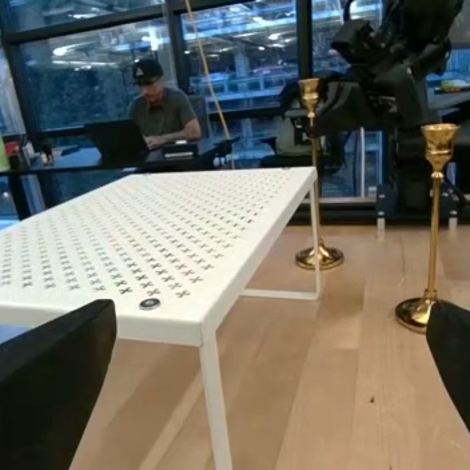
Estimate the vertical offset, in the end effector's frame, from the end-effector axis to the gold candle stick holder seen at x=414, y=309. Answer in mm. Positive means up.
-162
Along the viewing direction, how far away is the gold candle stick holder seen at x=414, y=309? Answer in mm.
452
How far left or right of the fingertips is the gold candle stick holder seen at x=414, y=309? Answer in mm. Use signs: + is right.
183
